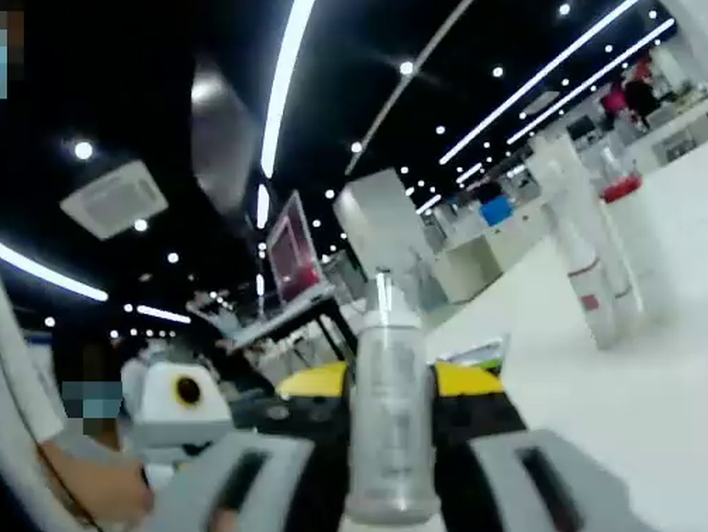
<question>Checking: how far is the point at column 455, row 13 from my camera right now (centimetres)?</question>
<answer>185</answer>
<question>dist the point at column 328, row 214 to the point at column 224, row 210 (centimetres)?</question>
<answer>487</answer>
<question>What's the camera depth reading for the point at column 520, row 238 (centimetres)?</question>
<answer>249</answer>
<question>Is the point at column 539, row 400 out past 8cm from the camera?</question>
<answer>Yes</answer>
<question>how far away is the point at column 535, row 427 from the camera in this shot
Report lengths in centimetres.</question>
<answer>17</answer>
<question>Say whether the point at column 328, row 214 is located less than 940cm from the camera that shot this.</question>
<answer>Yes</answer>
